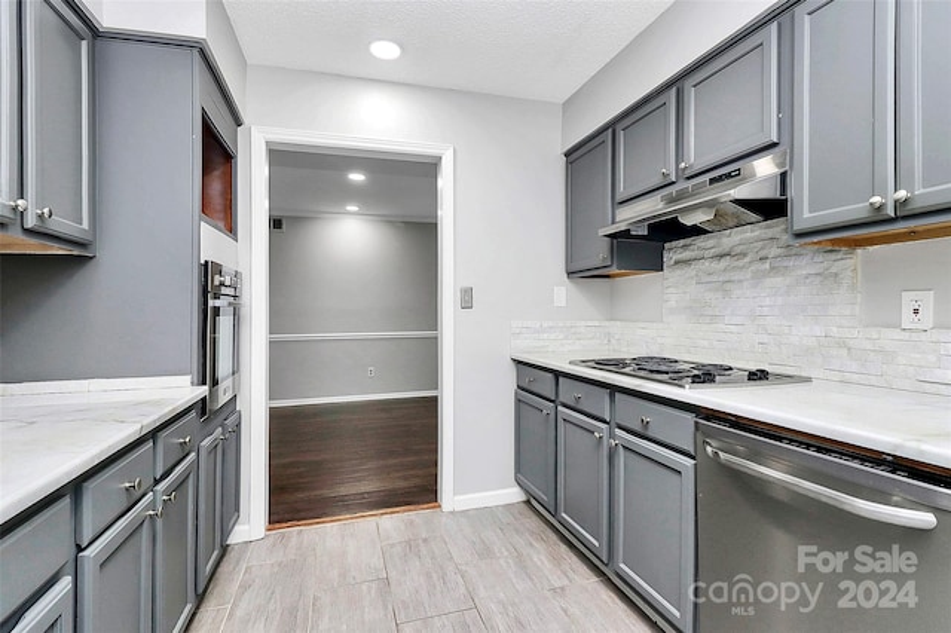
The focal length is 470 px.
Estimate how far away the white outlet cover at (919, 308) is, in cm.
147.4
